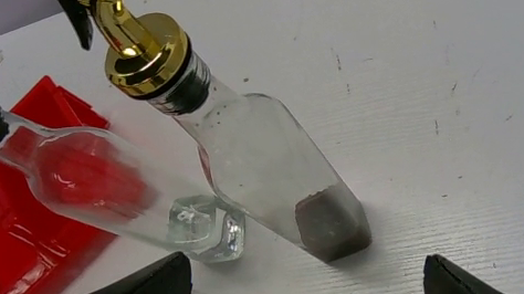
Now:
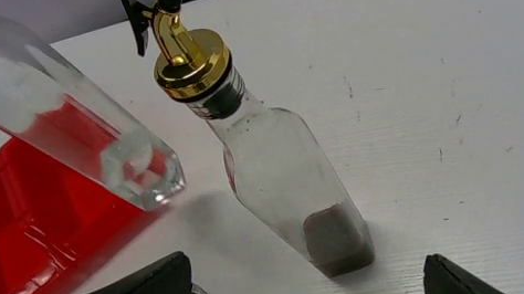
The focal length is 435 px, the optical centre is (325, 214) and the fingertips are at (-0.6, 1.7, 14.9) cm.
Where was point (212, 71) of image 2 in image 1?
[169, 61]
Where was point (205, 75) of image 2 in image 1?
[161, 67]
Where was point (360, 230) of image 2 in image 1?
[354, 213]
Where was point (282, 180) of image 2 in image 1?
[263, 173]
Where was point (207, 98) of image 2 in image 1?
[168, 93]
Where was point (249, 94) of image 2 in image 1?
[217, 82]
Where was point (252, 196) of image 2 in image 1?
[233, 191]
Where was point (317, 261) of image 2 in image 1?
[311, 248]
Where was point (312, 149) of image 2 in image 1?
[294, 136]
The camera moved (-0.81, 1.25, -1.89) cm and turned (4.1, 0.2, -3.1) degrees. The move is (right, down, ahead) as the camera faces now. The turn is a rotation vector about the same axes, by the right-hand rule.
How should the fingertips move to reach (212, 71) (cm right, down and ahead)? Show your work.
Same point in image 1: (169, 61)
Lens distortion: small
Corrected for the turn = (169, 61) rotated by (-4.1, -0.2, 3.1) degrees = (178, 87)
Shift in x = 178 − 212 = -34 px
Pixels from centre = 178 − 325 = -147 px
Depth = (focal length × move right − pixels from centre × move ahead) ÷ shift = (435 × (-0.81) − (-147) × (-1.89)) ÷ (-34) = (-352.35 − 277.83) ÷ (-34) = -630.18 ÷ (-34) = 18.5 cm
Right of the camera = (x − centre x) × depth ÷ focal length = (212 − 325) × 18.5 ÷ 435 = -4.8 cm
Down from the camera = (y − centre y) × depth ÷ focal length = (71 − 214) × 18.5 ÷ 435 = -6.1 cm
Offset = (right, down, depth) − fingertips = (-4.8, -6.1, 18.5) − (-0.6, 1.7, 14.9) = (-4.2, -7.8, 3.6) cm
Between the fingers? no
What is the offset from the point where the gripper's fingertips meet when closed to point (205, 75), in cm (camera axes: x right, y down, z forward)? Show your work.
Same point in image 1: (161, 67)
Lens distortion: small
Corrected for the turn = (161, 67) rotated by (-4.1, -0.2, 3.1) degrees = (170, 92)
Shift in x = 170 − 205 = -35 px
Pixels from centre = 170 − 325 = -155 px
Depth = (focal length × move right − pixels from centre × move ahead) ÷ shift = (435 × (-0.81) − (-155) × (-1.89)) ÷ (-35) = (-352.35 − 292.95) ÷ (-35) = -645.3 ÷ (-35) = 18.4 cm
Right of the camera = (x − centre x) × depth ÷ focal length = (205 − 325) × 18.4 ÷ 435 = -5.1 cm
Down from the camera = (y − centre y) × depth ÷ focal length = (75 − 214) × 18.4 ÷ 435 = -5.9 cm
Offset = (right, down, depth) − fingertips = (-5.1, -5.9, 18.4) − (-0.6, 1.7, 14.9) = (-4.5, -7.6, 3.5) cm
Between the fingers? no
